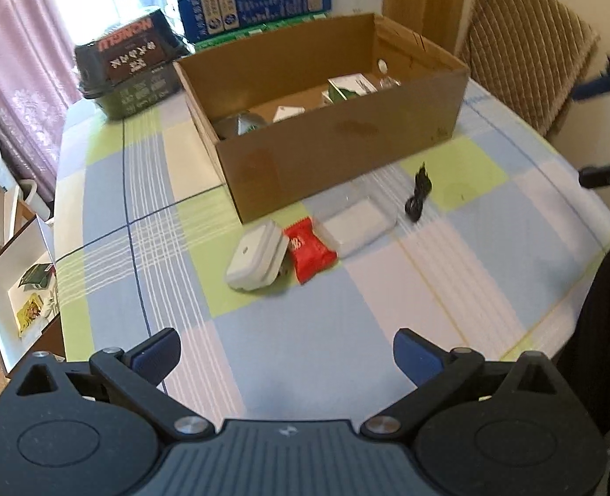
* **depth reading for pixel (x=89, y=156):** 46.5 cm
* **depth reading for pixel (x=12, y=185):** 105.2 cm
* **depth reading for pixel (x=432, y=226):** 36.8 cm
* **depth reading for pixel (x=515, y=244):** 34.9 cm
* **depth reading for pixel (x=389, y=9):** 74.9 cm
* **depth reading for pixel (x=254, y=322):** 31.8 cm
